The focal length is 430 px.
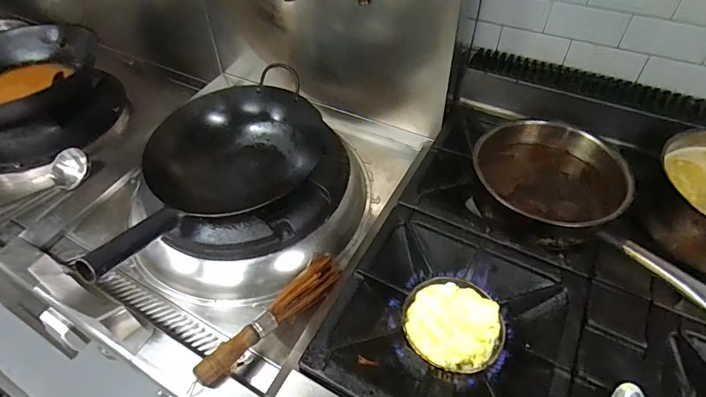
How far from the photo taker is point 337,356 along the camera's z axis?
55.3 centimetres

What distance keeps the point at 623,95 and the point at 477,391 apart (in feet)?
2.02

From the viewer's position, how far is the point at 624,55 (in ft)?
2.61

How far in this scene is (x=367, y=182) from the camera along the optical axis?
2.959 ft

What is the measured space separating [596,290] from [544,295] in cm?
6.7

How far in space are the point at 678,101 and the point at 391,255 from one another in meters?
0.60

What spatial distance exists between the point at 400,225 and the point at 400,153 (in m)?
0.31

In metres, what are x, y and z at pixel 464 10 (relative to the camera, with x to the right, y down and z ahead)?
(0.221, -0.375, 0.859)

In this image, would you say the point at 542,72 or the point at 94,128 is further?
the point at 94,128

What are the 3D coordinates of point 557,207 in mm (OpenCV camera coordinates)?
(300, 12, 654)

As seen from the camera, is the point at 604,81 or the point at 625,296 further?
the point at 604,81

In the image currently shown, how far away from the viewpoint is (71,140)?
1.06 metres

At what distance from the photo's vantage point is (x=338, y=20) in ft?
3.17

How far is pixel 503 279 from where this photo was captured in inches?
25.73

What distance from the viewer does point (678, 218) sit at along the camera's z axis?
59.5cm

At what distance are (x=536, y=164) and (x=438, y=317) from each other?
323mm

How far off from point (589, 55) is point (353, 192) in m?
0.51

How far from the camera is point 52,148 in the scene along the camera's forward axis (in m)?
1.03

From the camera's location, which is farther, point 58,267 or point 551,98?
point 551,98

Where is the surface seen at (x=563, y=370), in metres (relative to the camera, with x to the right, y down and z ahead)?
(0.253, 0.207, 0.543)

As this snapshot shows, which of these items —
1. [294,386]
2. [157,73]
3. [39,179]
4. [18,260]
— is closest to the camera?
[294,386]

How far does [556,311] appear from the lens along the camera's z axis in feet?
2.00

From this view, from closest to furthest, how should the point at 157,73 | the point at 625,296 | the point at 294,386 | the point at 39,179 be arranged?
the point at 294,386 < the point at 625,296 < the point at 39,179 < the point at 157,73
